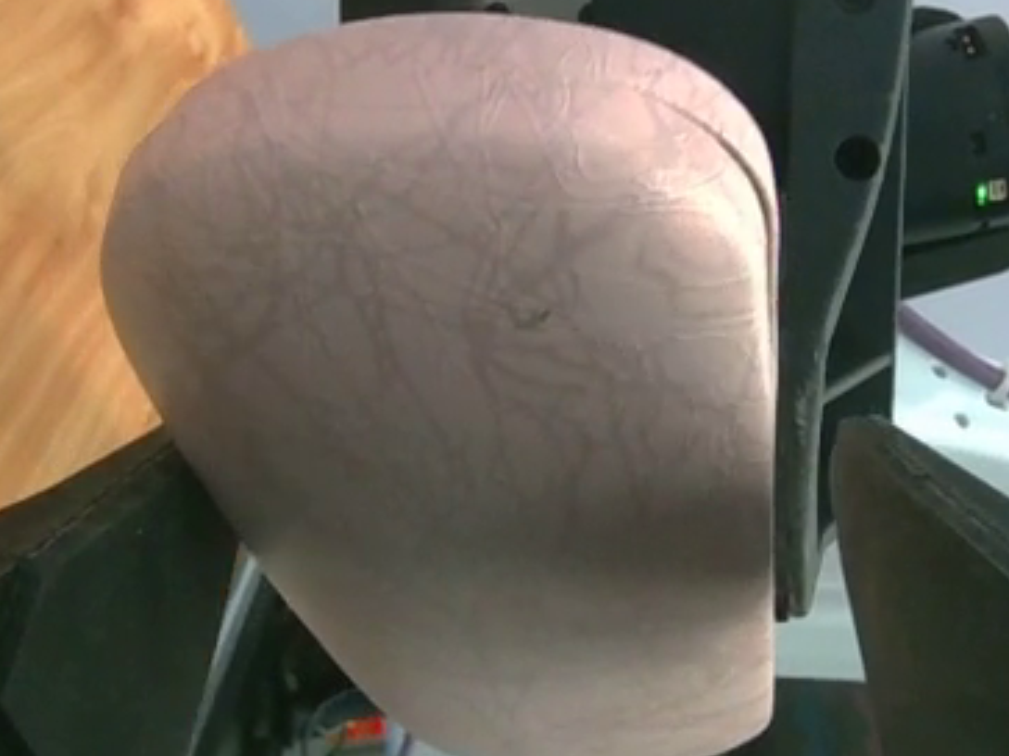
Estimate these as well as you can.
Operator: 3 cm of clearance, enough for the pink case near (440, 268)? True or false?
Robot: False.
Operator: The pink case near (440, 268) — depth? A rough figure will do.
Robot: I'd say 10 cm.
